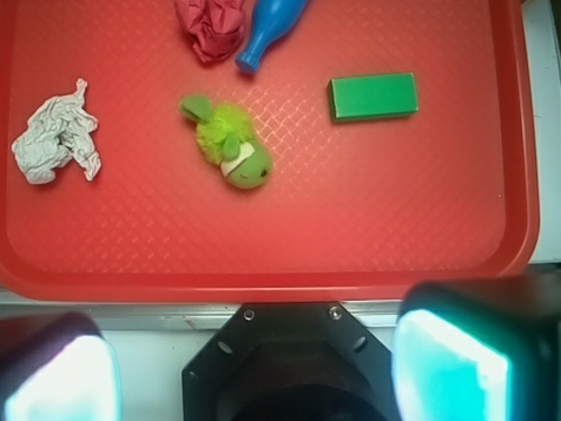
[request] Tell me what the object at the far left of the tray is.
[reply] It is a crumpled piece of white paper.
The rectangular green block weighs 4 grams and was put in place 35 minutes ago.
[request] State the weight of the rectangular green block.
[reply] The rectangular green block weighs 4 grams.
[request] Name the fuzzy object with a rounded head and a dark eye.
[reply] A small toy animal.
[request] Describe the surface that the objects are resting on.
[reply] They are resting on a red plastic tray with a textured base.
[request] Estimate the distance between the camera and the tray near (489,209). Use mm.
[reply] Approx. 300 millimeters
